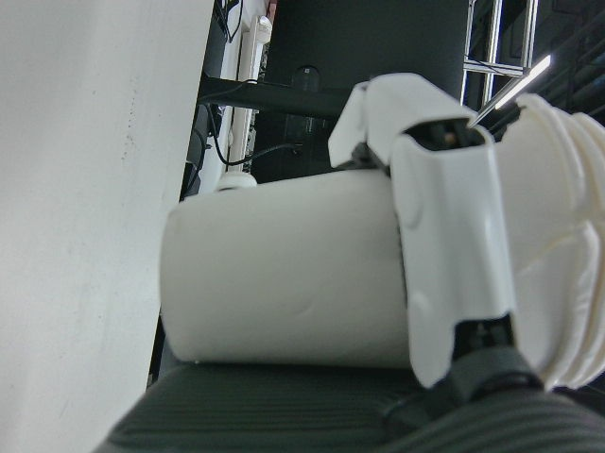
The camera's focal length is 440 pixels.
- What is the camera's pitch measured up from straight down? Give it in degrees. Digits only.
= 87
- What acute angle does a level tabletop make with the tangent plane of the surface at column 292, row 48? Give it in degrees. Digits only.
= 79
